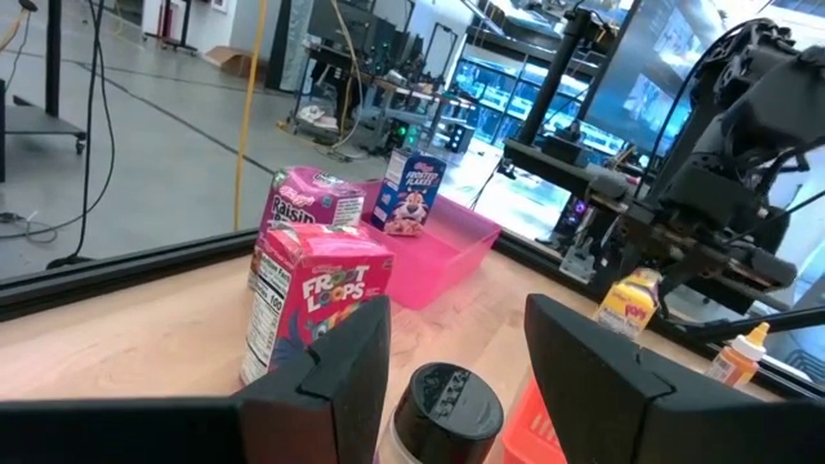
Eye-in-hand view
the dark can at pixel (446,410) forward separation from the gripper tips along the approach axis	1.2 inches
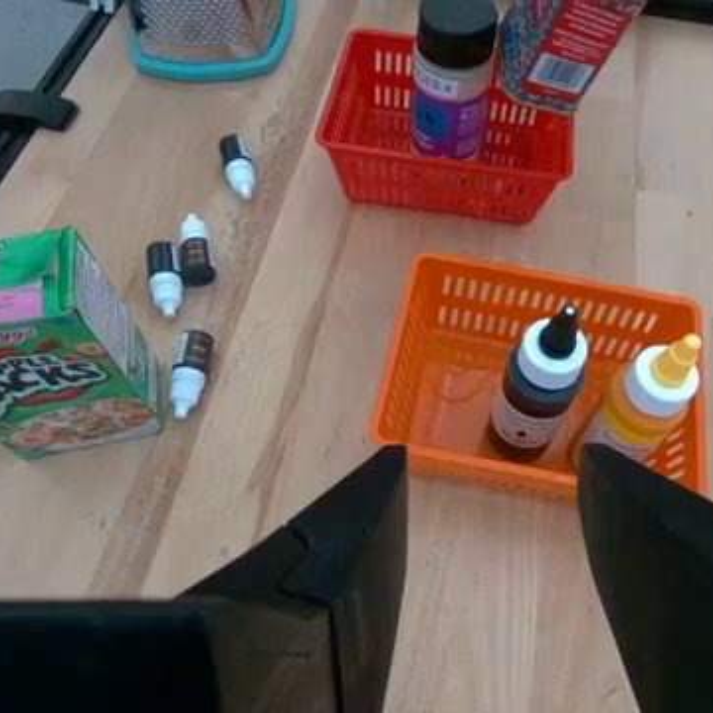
the dark bottle at pixel (545,387) forward separation from the gripper tips along the approach axis	5.9 inches
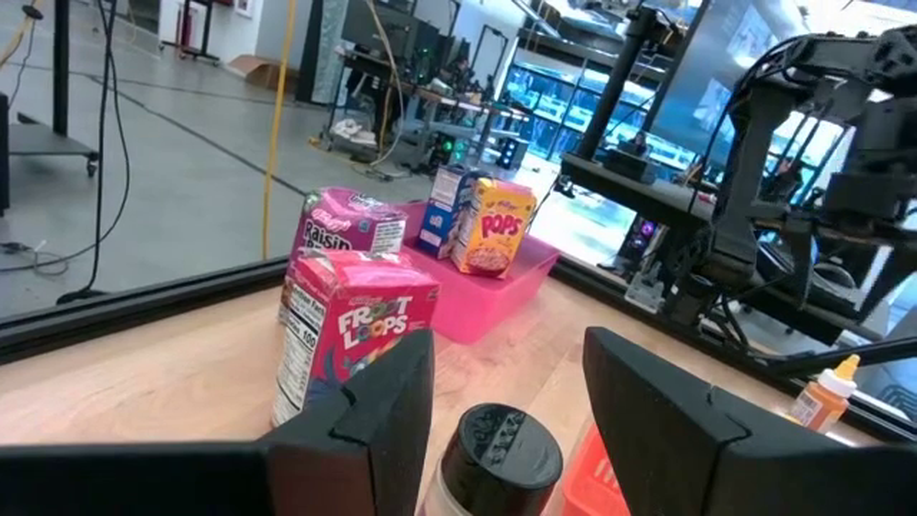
the pink Raisin carton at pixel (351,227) forward separation from the gripper tips along the approach axis	8.9 inches
